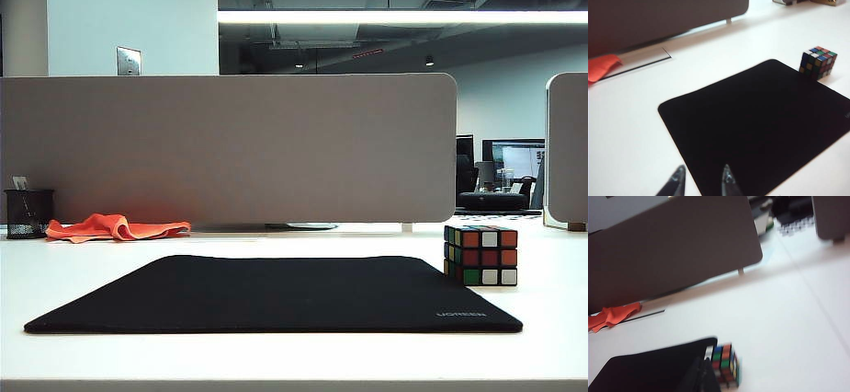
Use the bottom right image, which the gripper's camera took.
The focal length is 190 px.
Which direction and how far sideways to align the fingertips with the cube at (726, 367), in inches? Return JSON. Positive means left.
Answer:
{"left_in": -0.6}
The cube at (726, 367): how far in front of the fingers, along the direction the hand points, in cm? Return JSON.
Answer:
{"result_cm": 15.4}
